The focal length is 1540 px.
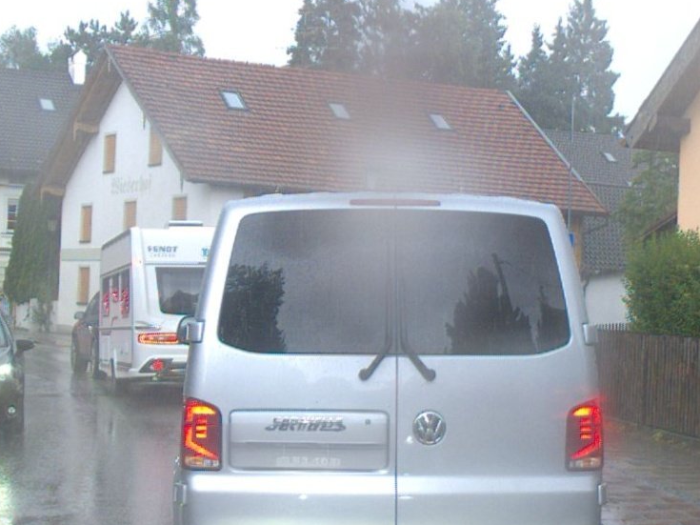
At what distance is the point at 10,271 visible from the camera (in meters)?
62.5

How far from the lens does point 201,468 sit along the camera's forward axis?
6153 millimetres

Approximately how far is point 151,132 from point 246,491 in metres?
45.0

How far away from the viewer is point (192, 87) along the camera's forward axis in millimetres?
50902

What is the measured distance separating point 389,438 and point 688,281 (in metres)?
11.1

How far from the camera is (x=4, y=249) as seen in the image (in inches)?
2779

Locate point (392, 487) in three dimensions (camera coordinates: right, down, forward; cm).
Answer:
(17, 87, 618)

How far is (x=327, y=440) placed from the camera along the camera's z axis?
6.22 meters

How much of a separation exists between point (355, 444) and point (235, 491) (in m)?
0.52

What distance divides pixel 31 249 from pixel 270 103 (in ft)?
47.9

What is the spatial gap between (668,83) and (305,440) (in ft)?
57.0

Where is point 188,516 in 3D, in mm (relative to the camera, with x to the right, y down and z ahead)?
(-650, 972, 6159)

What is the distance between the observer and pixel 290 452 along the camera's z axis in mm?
6229

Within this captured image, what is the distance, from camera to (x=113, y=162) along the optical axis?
53378 mm

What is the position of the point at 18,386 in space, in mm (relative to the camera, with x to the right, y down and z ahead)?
(-3855, 1373, 17924)

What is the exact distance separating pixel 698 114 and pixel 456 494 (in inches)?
698

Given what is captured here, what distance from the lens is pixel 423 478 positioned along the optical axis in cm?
620

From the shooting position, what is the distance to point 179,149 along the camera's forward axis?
47.2 m
